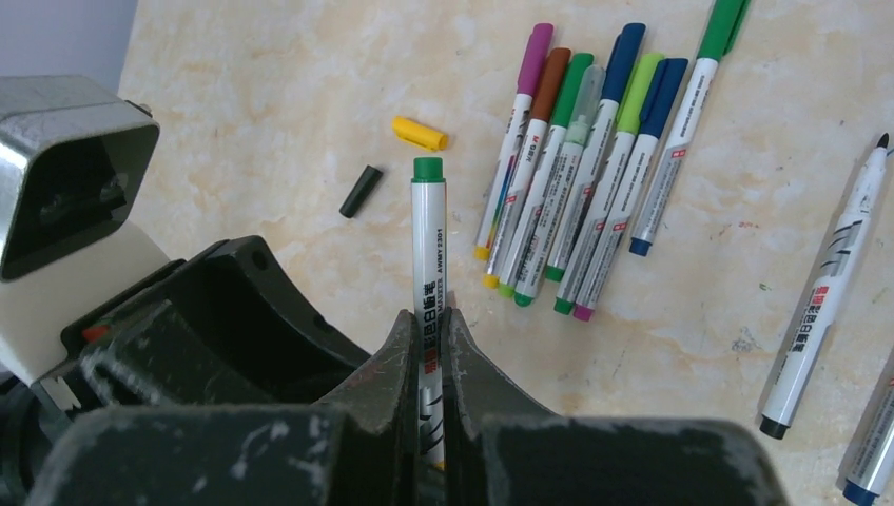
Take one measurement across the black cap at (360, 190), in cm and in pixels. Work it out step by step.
Real size ~ 4.1 cm
Edge pixels: (343, 216), (376, 169)
Size in pixels = sqrt((376 - 343)**2 + (216 - 169)**2) = 57 px
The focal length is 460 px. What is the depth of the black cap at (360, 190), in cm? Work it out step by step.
Depth = focal length * real size / size in pixels = 460 * 4.1 / 57 = 33.1 cm
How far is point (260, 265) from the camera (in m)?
0.163
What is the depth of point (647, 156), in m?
0.228
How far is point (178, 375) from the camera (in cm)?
11.4
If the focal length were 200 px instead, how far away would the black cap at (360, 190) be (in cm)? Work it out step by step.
Depth = focal length * real size / size in pixels = 200 * 4.1 / 57 = 14.4 cm
